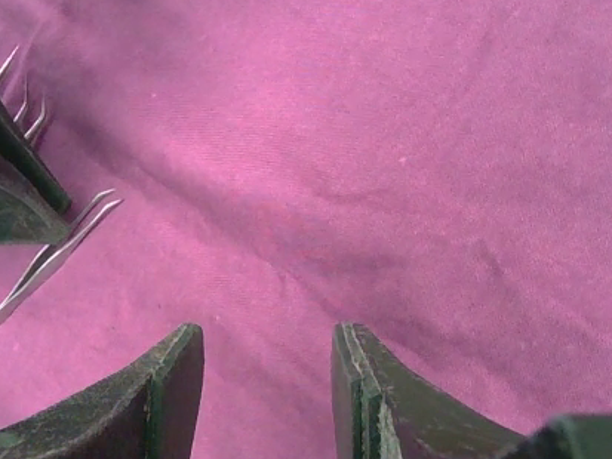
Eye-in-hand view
Input: Which is at a greater distance from the camera, the spot at pixel (346,437) or the spot at pixel (110,17)?
Output: The spot at pixel (110,17).
Input: Pick the farther one: the spot at pixel (526,245) or the spot at pixel (365,369).
Output: The spot at pixel (526,245).
Input: depth of the spot at pixel (482,25)
(Unit: meters)
Output: Approximately 0.228 m.
Input: How far is the spot at pixel (362,61) from where the picture was taken (meters)?
Output: Approximately 0.242 m.
Input: please estimate depth for the spot at pixel (510,409)
(Unit: meters)
Output: Approximately 0.210 m.
